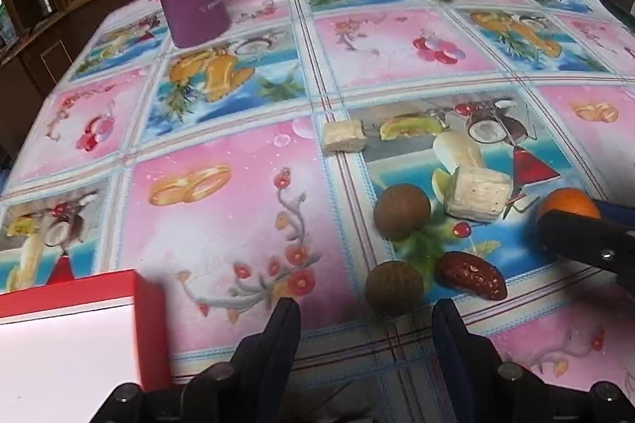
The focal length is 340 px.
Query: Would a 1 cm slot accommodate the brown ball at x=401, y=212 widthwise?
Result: no
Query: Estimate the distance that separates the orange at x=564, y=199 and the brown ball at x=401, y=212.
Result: That's roughly 7.6 cm.
